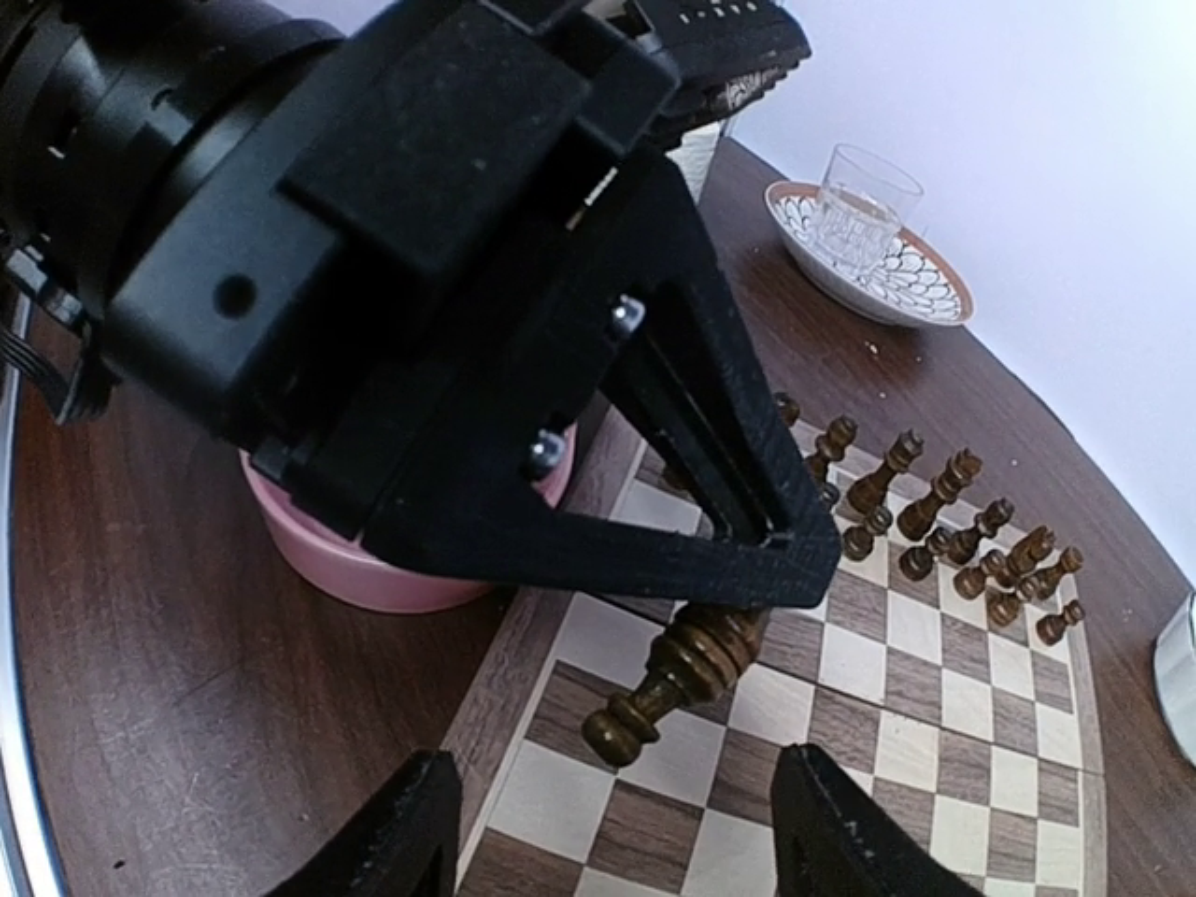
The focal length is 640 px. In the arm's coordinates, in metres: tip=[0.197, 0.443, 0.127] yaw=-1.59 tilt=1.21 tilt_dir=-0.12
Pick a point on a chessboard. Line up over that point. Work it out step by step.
Chessboard: at (961, 720)
Where the gripper would land: (537, 852)
Offset right in the image ≈ 0.172 m
Offset up in the image ≈ 0.044 m
Image right, in the arm's axes = (cos(yaw), sin(yaw)) = (cos(-1.59), sin(-1.59)) = (-0.019, -1.000)
Image up, in the arm's axes = (-sin(yaw), cos(yaw)) = (1.000, -0.019)
Move = offset right * image right + offset up * image up = 0.172 * (-0.019, -1.000) + 0.044 * (1.000, -0.019) = (0.041, -0.173) m
New position = tip + move = (0.197, 0.443) + (0.041, -0.173) = (0.238, 0.270) m
Distance to move = sqrt(0.041^2 + (-0.173)^2) = 0.178 m
Lined up before the move (within 0.02 m)? 0.178 >= 0.02, so no
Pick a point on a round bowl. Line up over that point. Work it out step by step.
Round bowl: at (326, 559)
Where the gripper would land: (537, 852)
Offset right in the image ≈ -0.075 m
Offset up in the image ≈ 0.081 m
Image right, in the arm's axes = (cos(yaw), sin(yaw)) = (cos(-1.59), sin(-1.59)) = (-0.019, -1.000)
Image up, in the arm's axes = (-sin(yaw), cos(yaw)) = (1.000, -0.019)
Move = offset right * image right + offset up * image up = -0.075 * (-0.019, -1.000) + 0.081 * (1.000, -0.019) = (0.082, 0.073) m
New position = tip + move = (0.197, 0.443) + (0.082, 0.073) = (0.279, 0.516) m
Distance to move = sqrt(0.082^2 + 0.073^2) = 0.110 m
Lined up before the move (within 0.02 m)? 0.110 >= 0.02, so no
